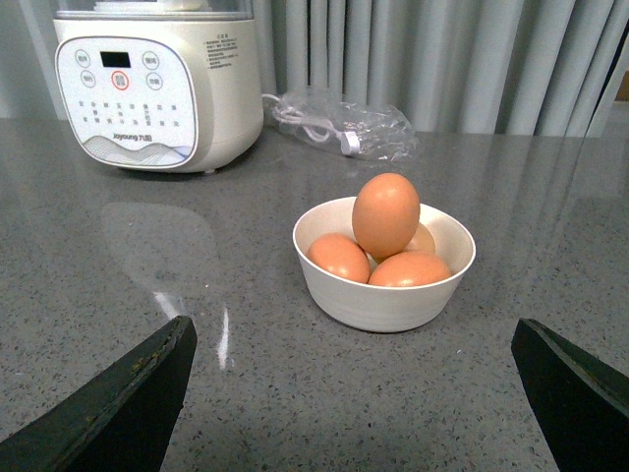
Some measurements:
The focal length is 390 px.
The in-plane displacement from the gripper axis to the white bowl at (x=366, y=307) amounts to 1 inch to the right and 3 inches down.
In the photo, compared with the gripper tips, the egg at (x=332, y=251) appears higher.
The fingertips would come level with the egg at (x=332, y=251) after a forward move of 6 inches.
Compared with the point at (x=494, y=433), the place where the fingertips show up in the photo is higher.
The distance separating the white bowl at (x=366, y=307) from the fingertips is 5 inches.
